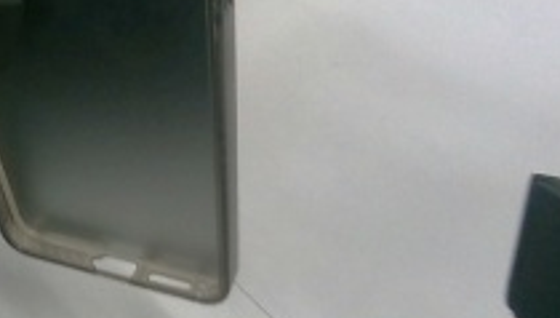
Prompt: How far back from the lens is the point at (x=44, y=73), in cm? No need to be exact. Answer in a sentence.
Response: The point at (x=44, y=73) sits 14cm from the camera.

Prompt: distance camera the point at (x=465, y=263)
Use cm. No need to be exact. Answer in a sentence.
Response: Along the camera's viewing axis, the point at (x=465, y=263) is 24cm out.

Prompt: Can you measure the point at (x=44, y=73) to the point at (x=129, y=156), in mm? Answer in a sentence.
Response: The actual distance between the point at (x=44, y=73) and the point at (x=129, y=156) is close to 31mm.

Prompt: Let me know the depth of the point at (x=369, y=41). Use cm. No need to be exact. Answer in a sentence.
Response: Along the camera's viewing axis, the point at (x=369, y=41) is 31cm out.

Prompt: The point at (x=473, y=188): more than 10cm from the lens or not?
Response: Yes.

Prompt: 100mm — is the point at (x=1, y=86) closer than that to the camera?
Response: No.

